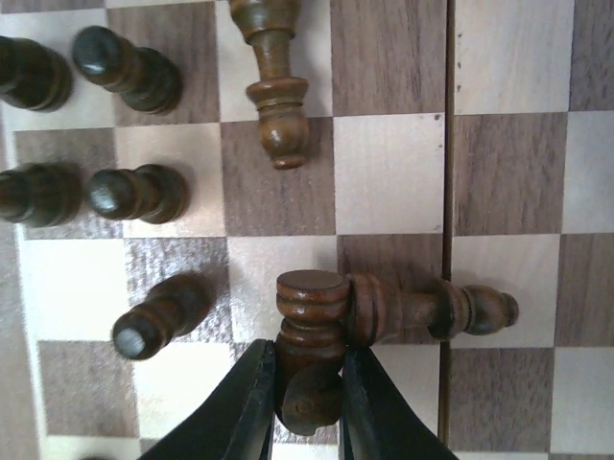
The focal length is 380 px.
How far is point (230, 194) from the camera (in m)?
0.101
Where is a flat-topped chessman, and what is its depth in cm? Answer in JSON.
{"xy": [35, 74], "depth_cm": 9.1}
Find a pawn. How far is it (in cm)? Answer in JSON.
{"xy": [150, 194], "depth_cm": 8.5}
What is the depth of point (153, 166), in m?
0.096
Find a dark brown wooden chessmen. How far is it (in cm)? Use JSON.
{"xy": [146, 79], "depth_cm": 8.5}
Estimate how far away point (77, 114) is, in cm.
10.2
